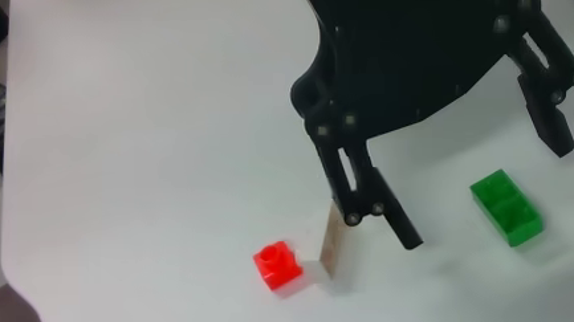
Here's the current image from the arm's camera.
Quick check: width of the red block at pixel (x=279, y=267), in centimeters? 1.6
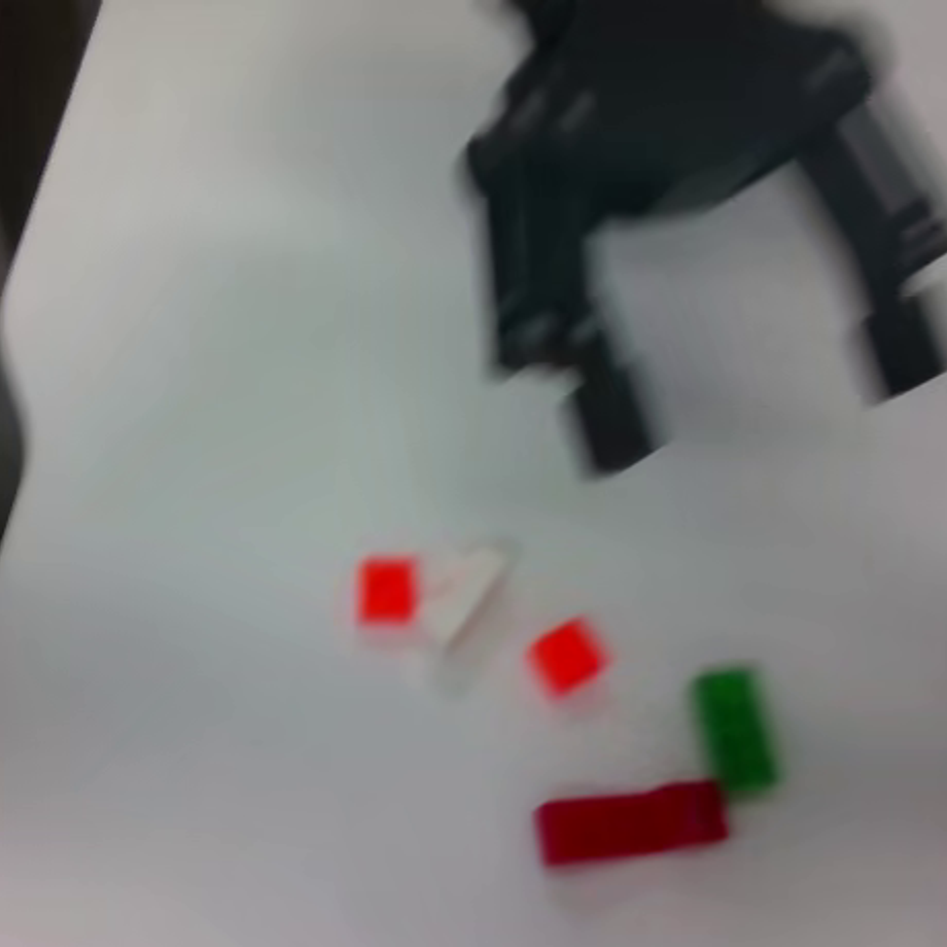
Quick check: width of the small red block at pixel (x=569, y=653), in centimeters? 2.0
